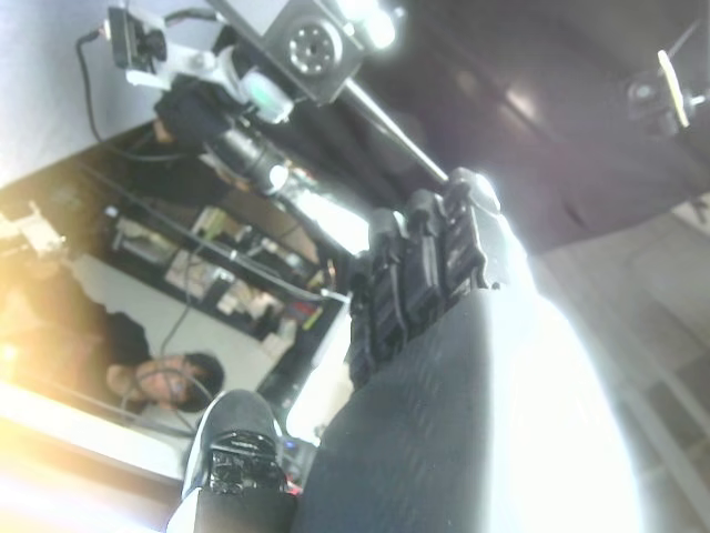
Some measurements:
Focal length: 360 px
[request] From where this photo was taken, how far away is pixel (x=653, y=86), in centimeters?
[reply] I'd say 31.9 centimeters.
